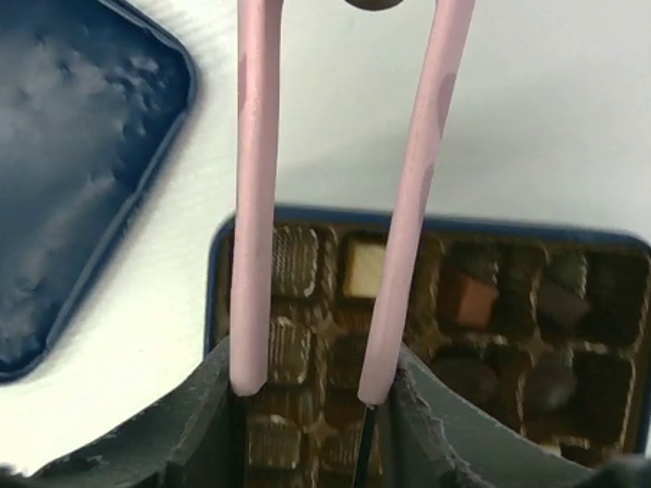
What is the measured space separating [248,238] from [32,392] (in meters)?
0.243

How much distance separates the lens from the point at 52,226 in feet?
0.944

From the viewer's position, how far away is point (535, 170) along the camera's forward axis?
11.75 inches

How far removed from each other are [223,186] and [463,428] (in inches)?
8.71

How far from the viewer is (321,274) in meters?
0.257

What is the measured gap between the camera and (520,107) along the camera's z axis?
0.295 meters

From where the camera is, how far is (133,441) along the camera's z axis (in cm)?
8.3

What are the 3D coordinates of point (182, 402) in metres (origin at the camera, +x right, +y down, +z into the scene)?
(-0.023, 0.026, 0.100)

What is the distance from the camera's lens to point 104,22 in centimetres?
28.1

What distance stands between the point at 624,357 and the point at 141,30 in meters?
0.252

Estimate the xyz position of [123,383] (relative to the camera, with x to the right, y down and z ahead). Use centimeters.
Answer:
(-9.9, 6.8, 29.9)

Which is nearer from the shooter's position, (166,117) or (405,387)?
(405,387)

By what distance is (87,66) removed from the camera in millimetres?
282

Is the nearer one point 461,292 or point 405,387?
point 405,387

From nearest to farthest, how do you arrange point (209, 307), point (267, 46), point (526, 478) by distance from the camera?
1. point (526, 478)
2. point (267, 46)
3. point (209, 307)

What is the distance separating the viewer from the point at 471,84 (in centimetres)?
29.3

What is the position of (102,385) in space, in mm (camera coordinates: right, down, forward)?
(-108, 69, 299)

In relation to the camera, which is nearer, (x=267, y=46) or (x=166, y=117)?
(x=267, y=46)

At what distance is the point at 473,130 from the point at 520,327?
0.095m

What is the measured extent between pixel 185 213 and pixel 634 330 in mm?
203

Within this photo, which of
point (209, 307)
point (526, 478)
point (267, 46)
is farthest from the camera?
point (209, 307)

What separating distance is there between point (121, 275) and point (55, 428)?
84mm

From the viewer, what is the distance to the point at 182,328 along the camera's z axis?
298mm
